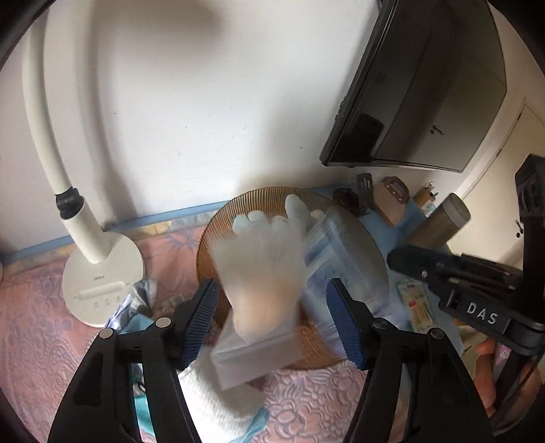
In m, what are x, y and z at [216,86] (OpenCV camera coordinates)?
(-0.067, -0.177, 0.214)

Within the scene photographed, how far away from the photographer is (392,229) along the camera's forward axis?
0.471 m

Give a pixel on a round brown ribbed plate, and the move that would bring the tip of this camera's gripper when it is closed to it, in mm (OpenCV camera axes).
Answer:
[218,235], offset (-67, -24, 137)

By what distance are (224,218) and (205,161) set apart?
3.96 inches

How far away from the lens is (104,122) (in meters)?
0.175

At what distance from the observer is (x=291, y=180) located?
0.429 meters

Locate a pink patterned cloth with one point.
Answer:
(34,324)

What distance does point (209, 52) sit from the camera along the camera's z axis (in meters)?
0.171

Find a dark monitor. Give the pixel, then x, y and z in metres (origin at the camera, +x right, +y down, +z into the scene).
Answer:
(419, 85), at (0.222, -0.210, 0.196)

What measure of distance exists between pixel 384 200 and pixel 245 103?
1.303 ft

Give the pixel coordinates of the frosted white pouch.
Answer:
[262,296]

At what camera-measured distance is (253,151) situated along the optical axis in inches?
12.98

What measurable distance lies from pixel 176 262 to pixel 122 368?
25.1 centimetres

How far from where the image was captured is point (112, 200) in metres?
0.270

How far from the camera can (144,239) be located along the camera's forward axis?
0.298 m

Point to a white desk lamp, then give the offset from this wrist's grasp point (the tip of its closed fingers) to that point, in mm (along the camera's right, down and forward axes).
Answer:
(99, 273), offset (-250, 32, 97)

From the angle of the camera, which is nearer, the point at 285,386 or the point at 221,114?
the point at 285,386

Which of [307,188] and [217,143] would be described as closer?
[217,143]

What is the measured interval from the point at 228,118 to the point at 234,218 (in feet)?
0.468

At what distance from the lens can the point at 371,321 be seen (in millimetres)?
75

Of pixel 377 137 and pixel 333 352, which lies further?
pixel 377 137

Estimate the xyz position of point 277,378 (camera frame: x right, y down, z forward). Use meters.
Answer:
(0.010, 0.196, 0.222)
